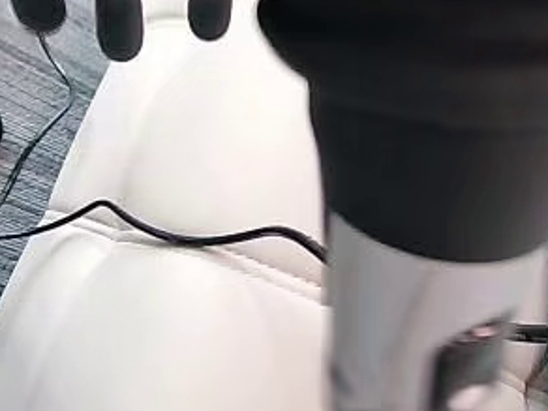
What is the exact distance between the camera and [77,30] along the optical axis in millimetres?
647

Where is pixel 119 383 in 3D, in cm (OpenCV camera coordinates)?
(-9.0, 10.1, 32.7)

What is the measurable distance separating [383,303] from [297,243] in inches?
10.16

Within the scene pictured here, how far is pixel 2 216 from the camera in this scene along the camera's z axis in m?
0.592

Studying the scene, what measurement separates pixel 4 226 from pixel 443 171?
2.015 feet

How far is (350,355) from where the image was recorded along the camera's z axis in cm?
9.0

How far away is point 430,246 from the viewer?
0.070 meters

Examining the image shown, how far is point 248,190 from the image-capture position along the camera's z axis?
36.3 cm

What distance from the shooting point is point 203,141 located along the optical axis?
39.5 cm

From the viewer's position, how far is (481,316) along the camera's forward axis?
0.077 meters

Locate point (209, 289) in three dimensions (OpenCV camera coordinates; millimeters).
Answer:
(-39, 49, 338)

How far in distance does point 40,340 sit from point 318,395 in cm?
19.6

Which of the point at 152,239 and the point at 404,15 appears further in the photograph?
the point at 152,239

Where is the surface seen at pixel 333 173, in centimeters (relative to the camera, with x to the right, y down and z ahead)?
(0.7, -0.4, 7.2)

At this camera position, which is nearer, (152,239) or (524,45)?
(524,45)

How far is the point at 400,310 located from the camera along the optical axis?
78 millimetres

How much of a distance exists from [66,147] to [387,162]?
2.074 feet

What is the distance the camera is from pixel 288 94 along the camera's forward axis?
1.264 ft

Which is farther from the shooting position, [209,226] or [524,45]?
[209,226]

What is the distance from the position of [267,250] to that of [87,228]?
0.157m
